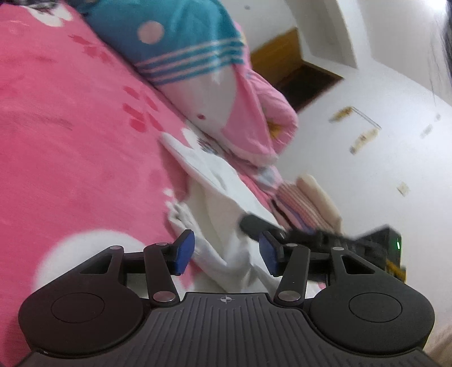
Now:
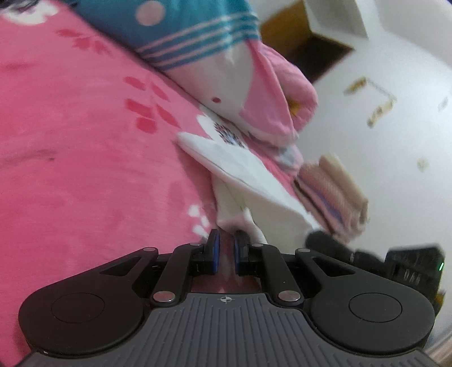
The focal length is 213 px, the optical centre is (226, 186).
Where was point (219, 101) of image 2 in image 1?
[203, 118]
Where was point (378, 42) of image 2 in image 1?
[366, 72]
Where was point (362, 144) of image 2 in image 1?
[343, 170]
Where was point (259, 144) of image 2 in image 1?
[238, 162]
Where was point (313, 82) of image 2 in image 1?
[298, 109]
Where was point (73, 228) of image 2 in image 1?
[78, 171]
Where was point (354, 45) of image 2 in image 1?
[344, 74]
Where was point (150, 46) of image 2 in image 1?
[147, 62]
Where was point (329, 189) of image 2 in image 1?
[304, 207]
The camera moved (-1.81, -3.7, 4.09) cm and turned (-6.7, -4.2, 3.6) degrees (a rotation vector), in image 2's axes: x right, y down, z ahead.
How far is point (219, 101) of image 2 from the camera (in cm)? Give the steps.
Same point in image 1: (203, 118)
Lens distortion: too large to triangulate
Depth ≈ 47.0 cm
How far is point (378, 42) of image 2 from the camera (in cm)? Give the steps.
Same point in image 1: (366, 72)
Lens distortion: too large to triangulate
Depth ≈ 153.4 cm
